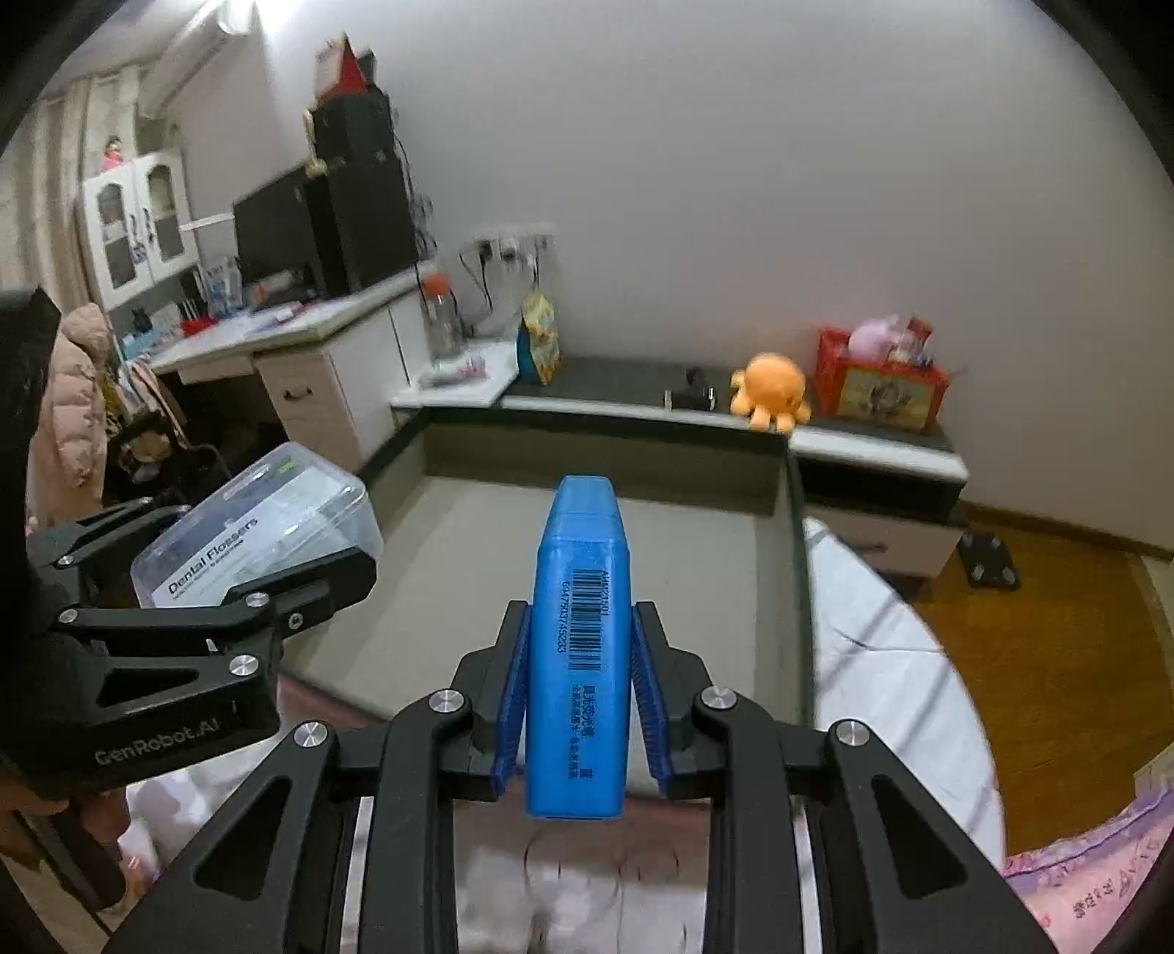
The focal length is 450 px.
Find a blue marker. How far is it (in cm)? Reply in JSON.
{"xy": [580, 621], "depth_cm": 10.2}
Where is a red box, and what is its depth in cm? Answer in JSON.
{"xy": [899, 395], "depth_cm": 86.9}
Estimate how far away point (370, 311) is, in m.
0.984
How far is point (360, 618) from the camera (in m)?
0.250
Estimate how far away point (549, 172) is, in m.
0.959
